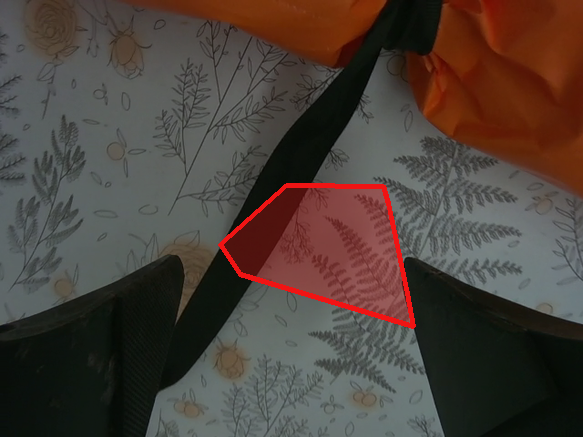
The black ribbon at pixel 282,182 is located 1.8 inches from the end effector's fingertips.
